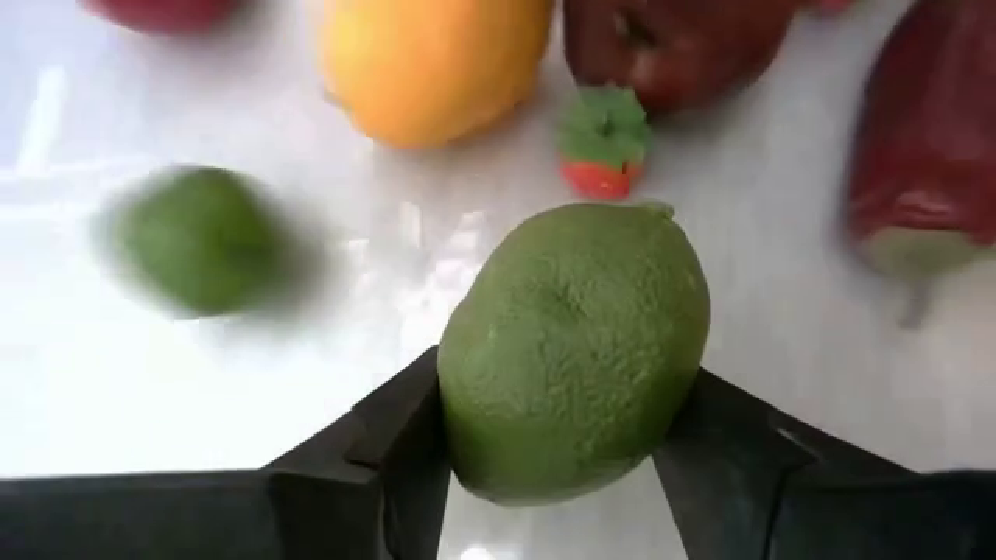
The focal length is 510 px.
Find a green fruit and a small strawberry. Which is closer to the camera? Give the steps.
Green fruit: pixel (571, 347), depth ≈ 7.5 cm
Small strawberry: pixel (603, 139), depth ≈ 15.2 cm
Depths: 7.5 < 15.2
Closer to the camera: green fruit
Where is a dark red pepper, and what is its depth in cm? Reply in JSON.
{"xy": [922, 196], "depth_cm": 13.4}
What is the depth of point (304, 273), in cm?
18.1
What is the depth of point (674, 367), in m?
0.077
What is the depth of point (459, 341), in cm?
8.4
